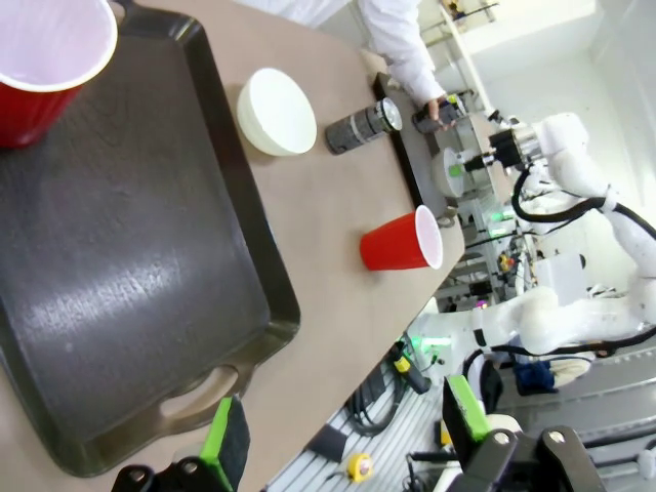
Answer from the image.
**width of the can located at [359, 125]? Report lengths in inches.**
2

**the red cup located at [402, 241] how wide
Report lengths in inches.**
3

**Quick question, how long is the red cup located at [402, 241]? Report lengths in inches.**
5

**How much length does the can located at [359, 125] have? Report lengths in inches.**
5

